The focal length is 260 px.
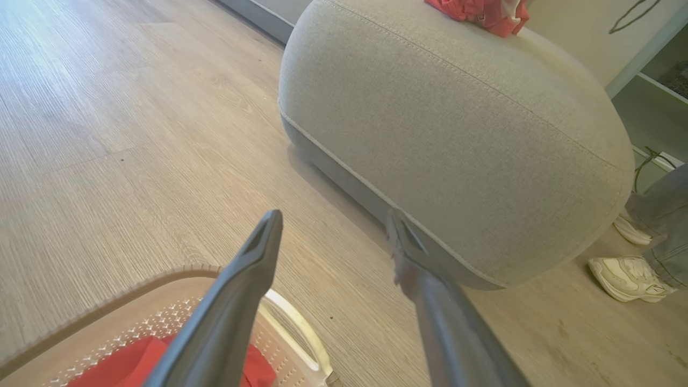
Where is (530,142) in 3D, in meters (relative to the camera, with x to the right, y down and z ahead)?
(0.222, -0.051, 0.301)

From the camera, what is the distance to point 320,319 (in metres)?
0.40

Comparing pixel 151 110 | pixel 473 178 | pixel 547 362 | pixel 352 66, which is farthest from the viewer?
pixel 151 110

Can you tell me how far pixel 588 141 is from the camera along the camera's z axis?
11.33 inches

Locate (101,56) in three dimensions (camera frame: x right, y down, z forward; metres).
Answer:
(-0.646, -0.350, 0.685)

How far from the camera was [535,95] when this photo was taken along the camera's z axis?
309 millimetres

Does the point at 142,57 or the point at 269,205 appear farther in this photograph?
the point at 142,57

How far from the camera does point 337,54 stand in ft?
1.33

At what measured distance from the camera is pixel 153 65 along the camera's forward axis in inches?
28.43

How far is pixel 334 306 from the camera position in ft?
1.38

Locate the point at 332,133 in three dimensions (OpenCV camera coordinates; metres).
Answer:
(-0.015, -0.092, 0.467)

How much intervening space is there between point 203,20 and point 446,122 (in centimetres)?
112.1

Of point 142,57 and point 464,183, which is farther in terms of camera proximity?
point 142,57

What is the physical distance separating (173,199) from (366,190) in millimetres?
347

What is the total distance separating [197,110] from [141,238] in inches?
14.37

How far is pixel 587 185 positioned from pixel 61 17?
4.396 feet

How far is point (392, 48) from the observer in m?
0.36

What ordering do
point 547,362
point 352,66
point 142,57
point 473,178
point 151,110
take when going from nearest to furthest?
point 473,178 → point 352,66 → point 547,362 → point 151,110 → point 142,57

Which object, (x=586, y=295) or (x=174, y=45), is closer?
(x=586, y=295)

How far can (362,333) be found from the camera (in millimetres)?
405

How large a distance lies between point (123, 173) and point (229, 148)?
0.20 m

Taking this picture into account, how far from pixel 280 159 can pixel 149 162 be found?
10.05 inches

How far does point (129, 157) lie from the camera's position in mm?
496
